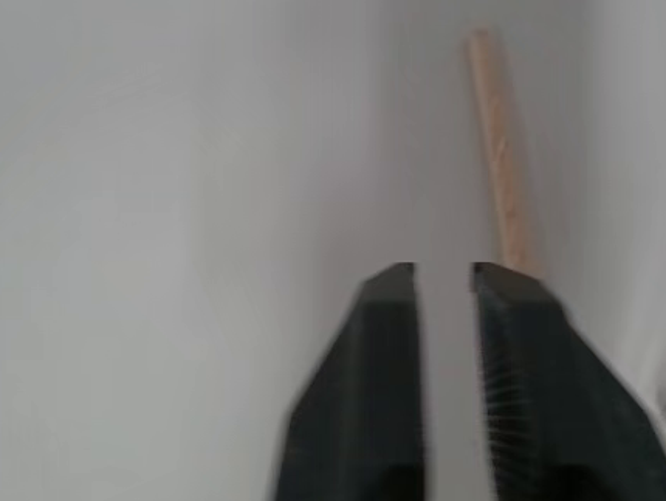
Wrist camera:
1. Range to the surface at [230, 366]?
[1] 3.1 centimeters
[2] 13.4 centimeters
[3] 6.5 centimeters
2
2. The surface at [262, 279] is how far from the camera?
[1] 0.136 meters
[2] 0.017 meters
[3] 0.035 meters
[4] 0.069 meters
1
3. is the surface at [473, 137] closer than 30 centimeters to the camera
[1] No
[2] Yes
2
